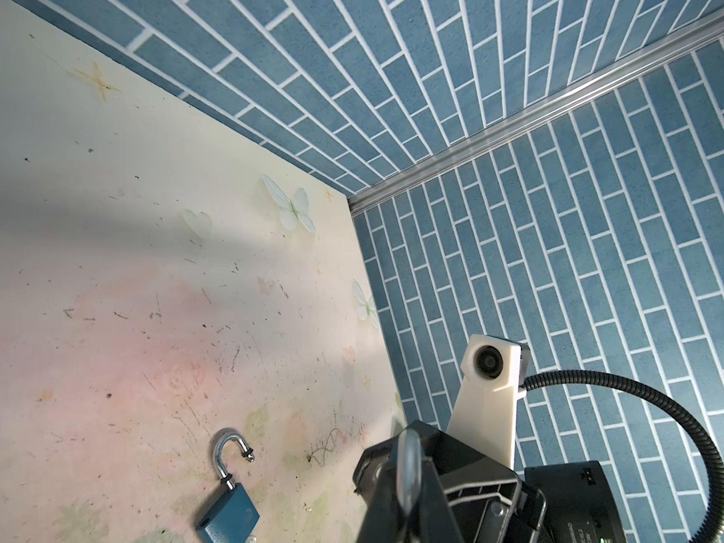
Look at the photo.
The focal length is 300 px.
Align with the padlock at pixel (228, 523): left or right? left
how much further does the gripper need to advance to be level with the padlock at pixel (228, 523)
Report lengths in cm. 9.6
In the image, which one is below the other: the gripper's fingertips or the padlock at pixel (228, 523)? the padlock at pixel (228, 523)
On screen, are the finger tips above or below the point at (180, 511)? above
